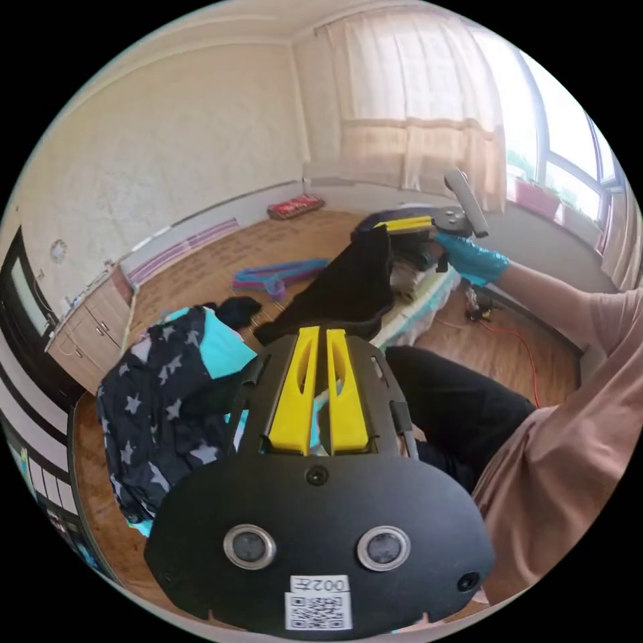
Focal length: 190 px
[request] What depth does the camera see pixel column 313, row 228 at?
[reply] Approximately 68.1 inches
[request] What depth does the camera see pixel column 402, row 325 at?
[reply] Approximately 28.4 inches
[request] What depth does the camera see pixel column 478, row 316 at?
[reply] Approximately 56.6 inches
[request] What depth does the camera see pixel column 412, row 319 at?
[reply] Approximately 30.2 inches
